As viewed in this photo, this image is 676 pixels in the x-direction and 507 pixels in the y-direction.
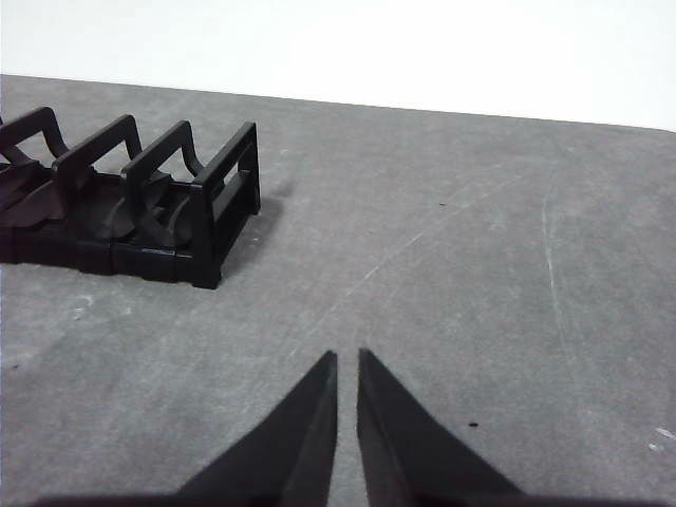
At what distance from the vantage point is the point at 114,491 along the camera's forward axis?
0.208m

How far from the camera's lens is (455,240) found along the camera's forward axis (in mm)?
396

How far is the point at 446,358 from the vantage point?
0.285 metres

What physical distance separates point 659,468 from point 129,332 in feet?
0.965

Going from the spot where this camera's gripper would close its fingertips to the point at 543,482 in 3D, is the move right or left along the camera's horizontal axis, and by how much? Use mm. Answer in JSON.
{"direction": "right", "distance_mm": 91}

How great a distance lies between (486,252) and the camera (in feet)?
1.257

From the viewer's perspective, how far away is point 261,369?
0.269 metres

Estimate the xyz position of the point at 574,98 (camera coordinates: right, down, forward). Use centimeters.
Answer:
(31.2, -21.1, 65.8)

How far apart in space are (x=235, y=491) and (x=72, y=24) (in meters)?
0.789

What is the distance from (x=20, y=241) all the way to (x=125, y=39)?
1.511ft

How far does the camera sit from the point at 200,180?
0.957 feet

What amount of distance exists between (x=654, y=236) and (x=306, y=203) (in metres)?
0.308

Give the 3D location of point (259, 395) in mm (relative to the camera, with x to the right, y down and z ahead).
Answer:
(-46, 77, 254)

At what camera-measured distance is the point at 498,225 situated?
421 millimetres

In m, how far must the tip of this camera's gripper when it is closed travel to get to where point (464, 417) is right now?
0.152

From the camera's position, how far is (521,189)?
484mm

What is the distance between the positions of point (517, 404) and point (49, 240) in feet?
1.034

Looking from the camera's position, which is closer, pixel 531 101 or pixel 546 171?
pixel 546 171

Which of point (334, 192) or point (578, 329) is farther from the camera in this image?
point (334, 192)

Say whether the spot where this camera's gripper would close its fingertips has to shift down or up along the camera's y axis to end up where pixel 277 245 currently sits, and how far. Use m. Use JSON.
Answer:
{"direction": "up", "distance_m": 0.035}

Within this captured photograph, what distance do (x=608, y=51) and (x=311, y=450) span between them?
70.6 centimetres

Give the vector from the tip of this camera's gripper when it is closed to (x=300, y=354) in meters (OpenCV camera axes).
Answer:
(-0.028, 0.031, 0.157)

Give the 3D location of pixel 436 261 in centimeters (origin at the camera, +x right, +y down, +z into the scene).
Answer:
(7.0, 0.7, 36.9)

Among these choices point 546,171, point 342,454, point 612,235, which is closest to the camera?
point 342,454

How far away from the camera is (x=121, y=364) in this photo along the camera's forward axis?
0.873ft

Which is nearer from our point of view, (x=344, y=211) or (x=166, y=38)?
(x=344, y=211)

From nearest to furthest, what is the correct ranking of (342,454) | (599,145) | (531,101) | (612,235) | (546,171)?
1. (342,454)
2. (612,235)
3. (546,171)
4. (599,145)
5. (531,101)
